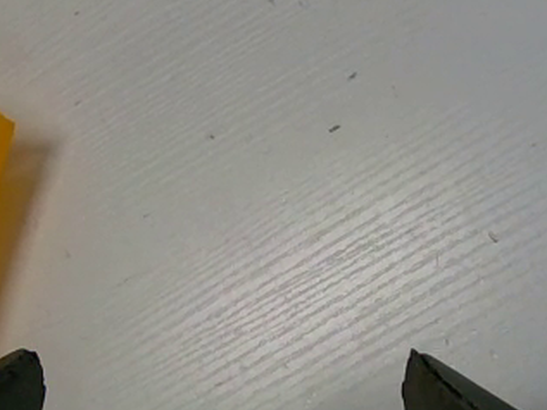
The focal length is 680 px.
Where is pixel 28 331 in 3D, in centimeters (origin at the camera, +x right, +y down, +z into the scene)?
(-10.8, 5.6, 29.0)

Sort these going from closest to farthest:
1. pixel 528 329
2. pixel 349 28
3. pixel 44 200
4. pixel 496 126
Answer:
1. pixel 528 329
2. pixel 496 126
3. pixel 349 28
4. pixel 44 200

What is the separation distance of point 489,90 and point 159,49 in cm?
13.8

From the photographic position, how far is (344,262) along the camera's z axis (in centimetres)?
25.7

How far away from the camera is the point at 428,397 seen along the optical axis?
12.8 cm

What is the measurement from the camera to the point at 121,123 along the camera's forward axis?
0.299 metres

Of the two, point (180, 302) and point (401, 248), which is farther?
point (180, 302)

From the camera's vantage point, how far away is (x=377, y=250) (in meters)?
0.254

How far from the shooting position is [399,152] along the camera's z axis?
261mm

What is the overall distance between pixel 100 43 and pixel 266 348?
0.517 ft

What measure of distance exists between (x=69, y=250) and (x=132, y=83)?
0.256 feet

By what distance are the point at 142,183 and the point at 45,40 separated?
0.089 meters

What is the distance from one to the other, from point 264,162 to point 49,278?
0.108 meters

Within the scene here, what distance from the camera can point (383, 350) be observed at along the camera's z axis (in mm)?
245

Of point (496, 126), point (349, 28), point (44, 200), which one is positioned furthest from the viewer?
point (44, 200)

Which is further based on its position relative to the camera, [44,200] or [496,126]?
[44,200]

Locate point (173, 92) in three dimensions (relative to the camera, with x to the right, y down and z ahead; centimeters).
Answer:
(-4.3, -4.7, 29.5)

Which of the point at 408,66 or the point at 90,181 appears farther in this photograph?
the point at 90,181

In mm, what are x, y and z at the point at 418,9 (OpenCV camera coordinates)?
(55, -74, 272)

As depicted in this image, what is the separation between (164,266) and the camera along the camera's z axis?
10.94 inches

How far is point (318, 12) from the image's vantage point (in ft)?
0.932

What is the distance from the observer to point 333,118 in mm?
272

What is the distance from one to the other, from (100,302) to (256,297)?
0.069 meters
